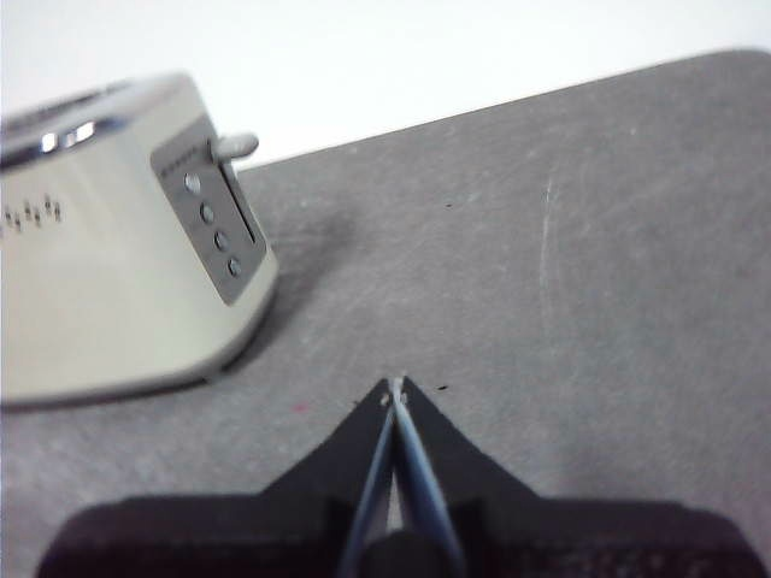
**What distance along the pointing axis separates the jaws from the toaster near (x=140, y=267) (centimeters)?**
20.0 cm

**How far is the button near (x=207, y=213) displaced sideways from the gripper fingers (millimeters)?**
124 mm to the left

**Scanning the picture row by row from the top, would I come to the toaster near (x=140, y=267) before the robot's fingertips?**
yes

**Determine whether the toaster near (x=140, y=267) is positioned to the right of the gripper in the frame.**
no

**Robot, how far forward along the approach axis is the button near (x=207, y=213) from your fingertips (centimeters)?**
24.9 cm

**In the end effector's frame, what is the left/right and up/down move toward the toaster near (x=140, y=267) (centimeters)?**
15.1 cm to the left; 3.4 cm down

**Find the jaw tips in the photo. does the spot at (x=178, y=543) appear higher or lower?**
lower

